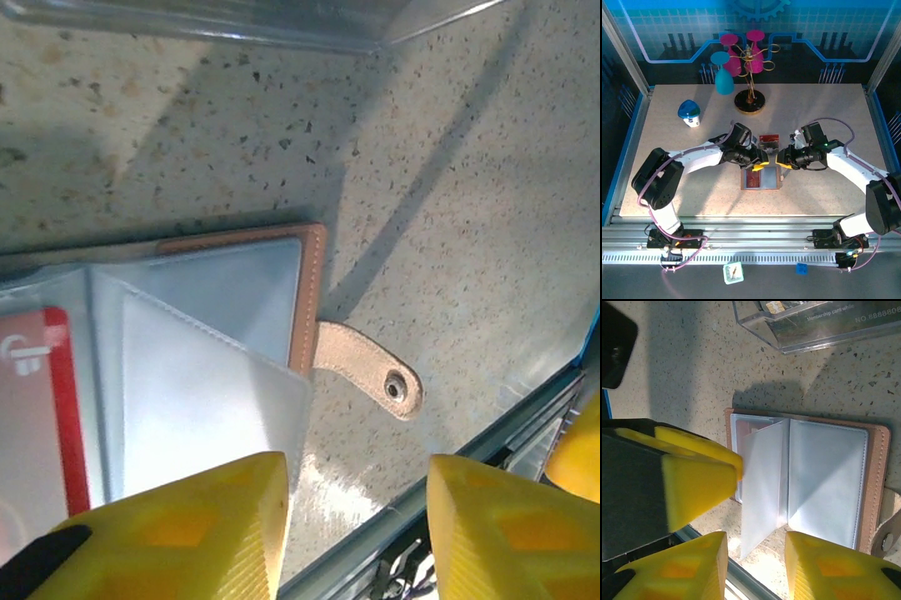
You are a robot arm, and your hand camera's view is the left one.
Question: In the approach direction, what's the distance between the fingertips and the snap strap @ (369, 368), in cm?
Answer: 7.9

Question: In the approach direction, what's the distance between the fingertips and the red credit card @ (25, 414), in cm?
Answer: 1.6

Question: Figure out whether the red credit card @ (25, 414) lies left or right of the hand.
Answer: left

